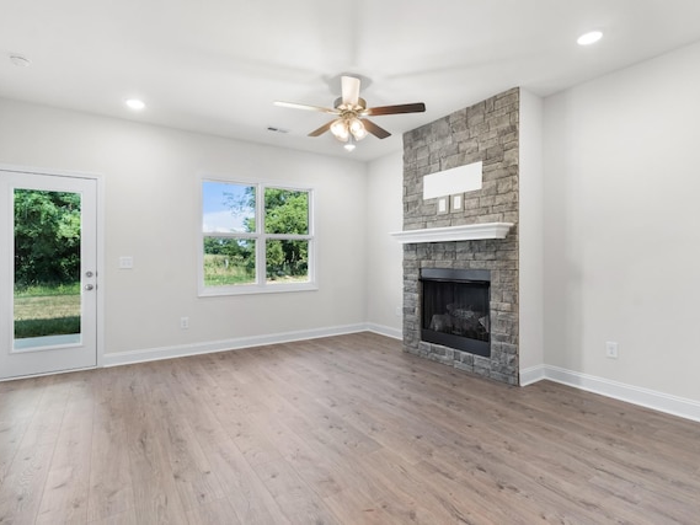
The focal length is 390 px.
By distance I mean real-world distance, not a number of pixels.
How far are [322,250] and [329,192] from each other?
88cm

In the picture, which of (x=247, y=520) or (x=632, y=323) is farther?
(x=632, y=323)

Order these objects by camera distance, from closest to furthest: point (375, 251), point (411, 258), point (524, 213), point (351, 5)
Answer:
point (351, 5)
point (524, 213)
point (411, 258)
point (375, 251)

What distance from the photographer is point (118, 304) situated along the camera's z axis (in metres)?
4.29

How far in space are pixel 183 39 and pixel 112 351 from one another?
3.30 meters

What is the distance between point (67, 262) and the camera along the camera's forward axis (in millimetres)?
4013

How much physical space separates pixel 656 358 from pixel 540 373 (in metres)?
0.96

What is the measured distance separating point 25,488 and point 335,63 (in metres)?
3.40

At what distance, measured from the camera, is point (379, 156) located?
592cm

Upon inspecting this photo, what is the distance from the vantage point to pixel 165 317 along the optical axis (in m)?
4.58

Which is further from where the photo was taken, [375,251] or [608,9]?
[375,251]

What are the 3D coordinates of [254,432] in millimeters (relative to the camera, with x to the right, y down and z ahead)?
(-663, 1171, 2655)

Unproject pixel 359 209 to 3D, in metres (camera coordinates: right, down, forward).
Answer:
(0.16, -0.85, 6.15)

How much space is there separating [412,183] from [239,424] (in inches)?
129

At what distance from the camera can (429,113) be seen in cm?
418

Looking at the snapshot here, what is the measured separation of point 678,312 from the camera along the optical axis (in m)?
2.91

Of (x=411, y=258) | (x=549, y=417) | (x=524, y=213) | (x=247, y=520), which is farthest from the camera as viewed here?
(x=411, y=258)

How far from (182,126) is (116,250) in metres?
1.63

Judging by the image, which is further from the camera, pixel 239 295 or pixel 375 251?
pixel 375 251

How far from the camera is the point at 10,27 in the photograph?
2.63m

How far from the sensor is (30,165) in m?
3.85

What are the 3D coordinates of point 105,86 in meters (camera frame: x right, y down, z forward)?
(-2.24, -1.61, 3.51)

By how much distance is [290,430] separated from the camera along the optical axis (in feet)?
8.77
